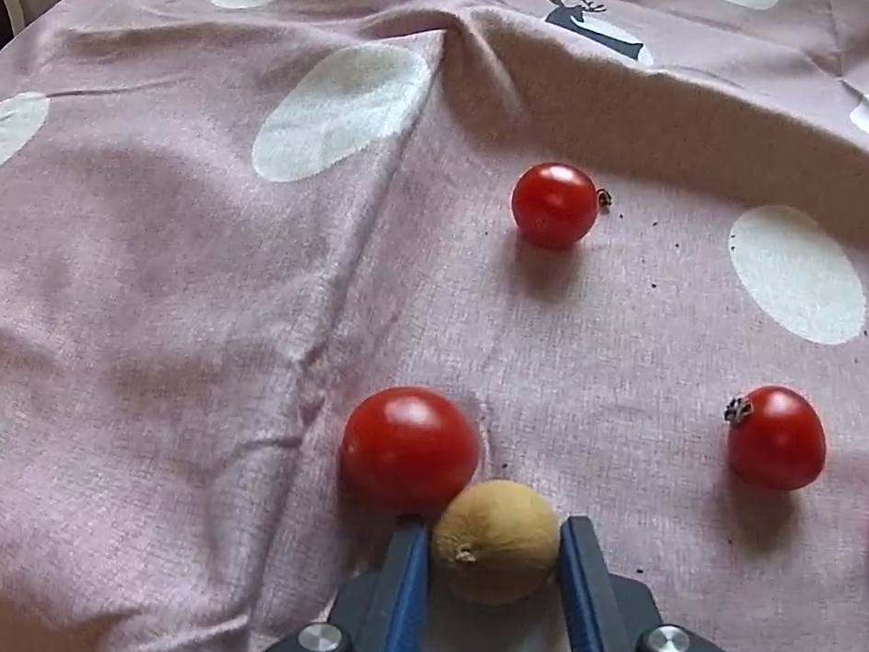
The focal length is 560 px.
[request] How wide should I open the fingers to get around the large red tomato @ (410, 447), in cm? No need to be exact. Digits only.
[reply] 3
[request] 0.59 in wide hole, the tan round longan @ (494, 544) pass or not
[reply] no
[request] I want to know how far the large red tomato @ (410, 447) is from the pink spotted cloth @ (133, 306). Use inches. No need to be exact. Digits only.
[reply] 4
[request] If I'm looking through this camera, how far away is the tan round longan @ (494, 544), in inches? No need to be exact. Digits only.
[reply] 4
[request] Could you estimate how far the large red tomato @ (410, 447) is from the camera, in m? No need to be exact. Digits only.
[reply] 0.11
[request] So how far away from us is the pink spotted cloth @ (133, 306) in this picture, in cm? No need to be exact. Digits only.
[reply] 14
